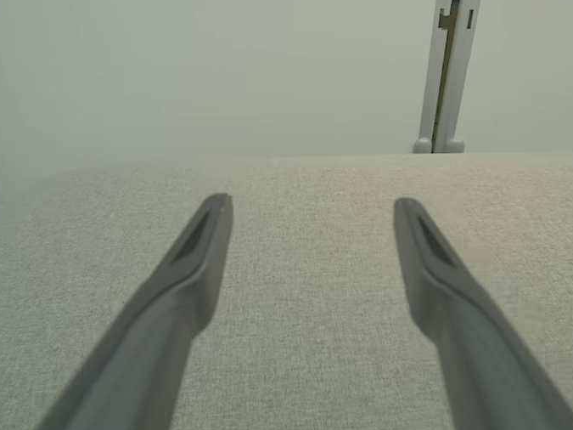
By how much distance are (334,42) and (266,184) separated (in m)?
0.467

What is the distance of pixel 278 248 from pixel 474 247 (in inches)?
6.23

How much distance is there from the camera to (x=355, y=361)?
0.829 feet

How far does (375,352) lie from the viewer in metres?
0.258

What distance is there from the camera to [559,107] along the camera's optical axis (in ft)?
2.748

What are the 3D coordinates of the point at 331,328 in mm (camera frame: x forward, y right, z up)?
(272, 30, -73)

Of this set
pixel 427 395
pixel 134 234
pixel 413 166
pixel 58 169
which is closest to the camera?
pixel 427 395

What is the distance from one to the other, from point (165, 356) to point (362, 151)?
866mm

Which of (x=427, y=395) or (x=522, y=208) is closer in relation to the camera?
(x=427, y=395)

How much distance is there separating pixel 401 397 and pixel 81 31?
32.32 inches

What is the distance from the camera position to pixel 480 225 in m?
0.358

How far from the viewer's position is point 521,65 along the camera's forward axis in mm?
796

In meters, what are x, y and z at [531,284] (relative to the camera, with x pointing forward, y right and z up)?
(0.296, 0.179, -0.050)

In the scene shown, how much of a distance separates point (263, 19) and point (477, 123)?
497 millimetres

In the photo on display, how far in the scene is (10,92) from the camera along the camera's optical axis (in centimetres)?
81.6

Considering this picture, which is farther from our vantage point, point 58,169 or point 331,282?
point 58,169

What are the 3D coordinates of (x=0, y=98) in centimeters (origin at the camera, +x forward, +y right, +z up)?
(82.2, -57.6, 23.5)

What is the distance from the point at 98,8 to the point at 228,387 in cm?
75.4

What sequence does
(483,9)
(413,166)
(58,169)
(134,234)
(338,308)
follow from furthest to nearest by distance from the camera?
(58,169)
(483,9)
(413,166)
(134,234)
(338,308)

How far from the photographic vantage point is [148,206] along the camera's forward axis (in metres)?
0.411

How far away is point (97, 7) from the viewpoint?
0.737 meters

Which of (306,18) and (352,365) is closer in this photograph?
(352,365)

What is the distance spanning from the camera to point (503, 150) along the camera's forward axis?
2.891 ft
